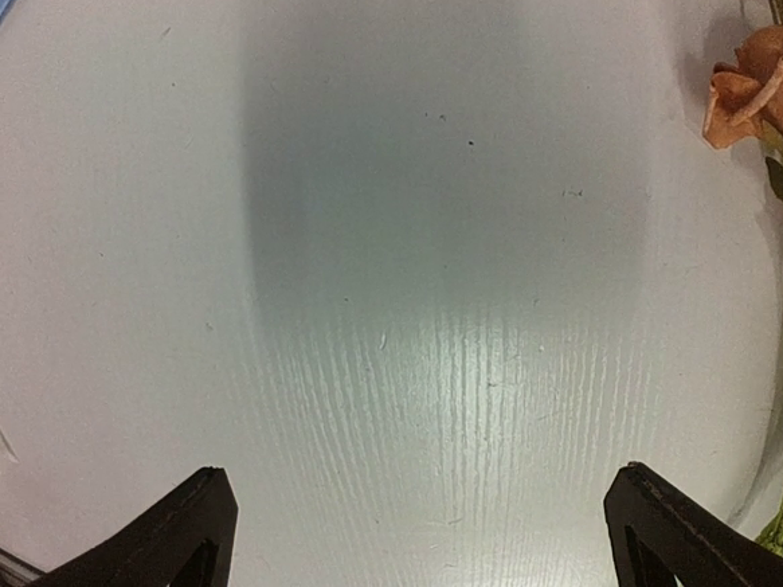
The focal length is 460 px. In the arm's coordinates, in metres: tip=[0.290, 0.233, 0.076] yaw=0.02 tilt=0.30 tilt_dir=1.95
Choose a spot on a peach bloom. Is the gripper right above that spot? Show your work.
Peach bloom: pixel (772, 77)
Where the gripper would land: (448, 362)
Error right in the image: about 0.097 m
Error up in the image: about 0.103 m
Image right, in the arm's axes = (cos(yaw), sin(yaw)) = (cos(0.02), sin(0.02)) = (1.000, 0.020)
Image up, in the arm's axes = (-sin(yaw), cos(yaw)) = (-0.020, 1.000)
Move = error right * image right + error up * image up = 0.097 * (1.000, 0.020) + 0.103 * (-0.020, 1.000) = (0.095, 0.105) m
New position = tip + move = (0.290, 0.233) + (0.095, 0.105) = (0.385, 0.338) m
Length of the move = sqrt(0.095^2 + 0.105^2) = 0.142 m
Lined up (within 0.02 m)? 0.142 >= 0.02, so no
